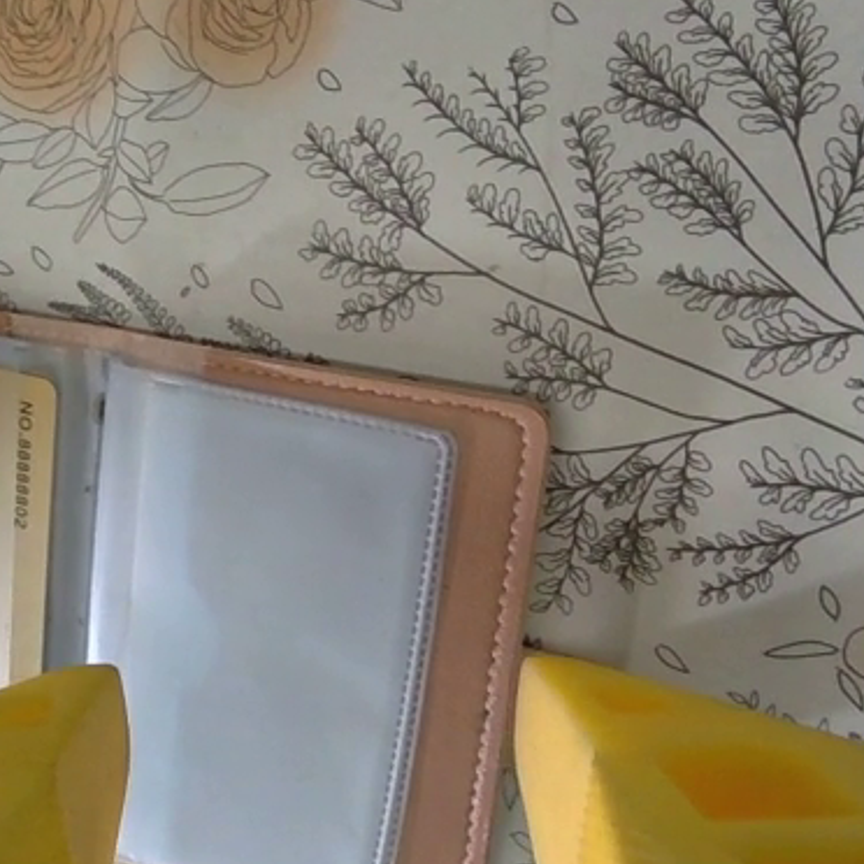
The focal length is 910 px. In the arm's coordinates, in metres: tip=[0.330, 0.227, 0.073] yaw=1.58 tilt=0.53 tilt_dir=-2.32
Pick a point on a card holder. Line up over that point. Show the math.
Card holder: at (477, 572)
Where the gripper would land: (453, 554)
Offset right in the picture ≈ 0.004 m
Offset up in the picture ≈ -0.003 m
Picture right, in the arm's axes = (cos(yaw), sin(yaw)) = (cos(1.58), sin(1.58)) = (-0.009, 1.000)
Picture up, in the arm's axes = (-sin(yaw), cos(yaw)) = (-1.000, -0.009)
Move = offset right * picture right + offset up * picture up = 0.004 * (-0.009, 1.000) + (-0.003) * (-1.000, -0.009) = (0.003, 0.004) m
Goal = tip + move = (0.330, 0.227) + (0.003, 0.004) = (0.333, 0.231) m
Distance to move = sqrt(0.003^2 + 0.004^2) = 0.005 m
Lined up to begin with (within 0.02 m)? 0.005 < 0.02, so yes
